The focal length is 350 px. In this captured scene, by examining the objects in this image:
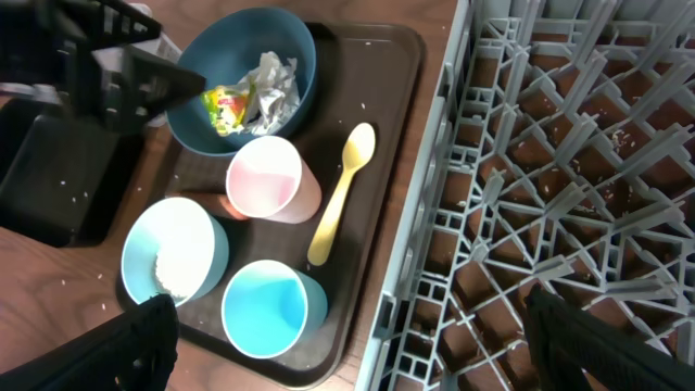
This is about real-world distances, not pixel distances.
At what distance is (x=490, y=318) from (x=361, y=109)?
0.835 feet

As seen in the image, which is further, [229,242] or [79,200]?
[79,200]

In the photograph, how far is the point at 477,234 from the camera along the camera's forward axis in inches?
12.80

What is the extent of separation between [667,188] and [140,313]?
15.23 inches

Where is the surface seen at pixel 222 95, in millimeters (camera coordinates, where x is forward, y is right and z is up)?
(412, -143, 116)

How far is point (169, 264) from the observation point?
1.372ft

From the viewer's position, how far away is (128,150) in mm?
472

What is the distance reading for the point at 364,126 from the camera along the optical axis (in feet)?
1.27

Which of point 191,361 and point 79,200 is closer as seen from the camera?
point 191,361

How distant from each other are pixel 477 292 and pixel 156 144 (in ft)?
1.46

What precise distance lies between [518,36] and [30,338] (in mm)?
674

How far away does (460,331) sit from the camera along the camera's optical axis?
1.016ft

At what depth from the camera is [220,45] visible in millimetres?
462

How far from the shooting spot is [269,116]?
386mm

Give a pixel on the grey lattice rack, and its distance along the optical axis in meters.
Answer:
(565, 163), 0.313 meters

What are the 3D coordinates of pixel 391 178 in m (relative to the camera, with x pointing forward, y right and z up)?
(0.374, 0.050, 0.016)

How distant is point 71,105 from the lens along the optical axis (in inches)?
9.91

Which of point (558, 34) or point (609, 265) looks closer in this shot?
point (609, 265)
